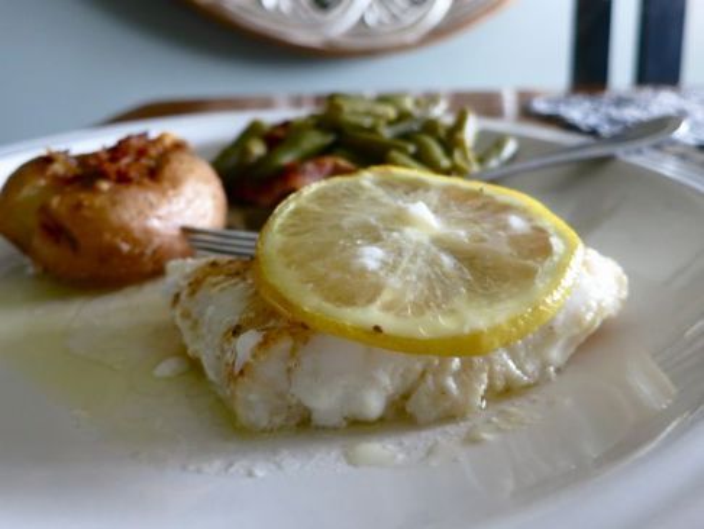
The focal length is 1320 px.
What is the true 3D distance from the silver fork near (x=548, y=160) to the baked cod fillet near (x=359, y=371) in meters?
Answer:
0.130 meters
What is the maximum extent of the baked cod fillet near (x=359, y=371) in meters?
Answer:
0.087 meters
How far is the pile of green beans near (x=364, y=138) from where the picture was taken in meters?
Answer:
0.404 meters
